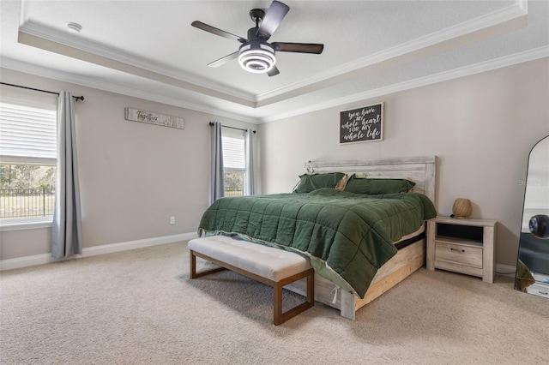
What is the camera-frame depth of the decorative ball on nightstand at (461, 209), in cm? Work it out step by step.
Edges: (462, 197), (462, 218)
Real size across the view ≈ 23.7 cm
Size in pixels = 218 - 197 = 21 px
Focal length ≈ 270 px
Depth = focal length · real size / size in pixels = 270 · 23.7 / 21 = 304.7 cm
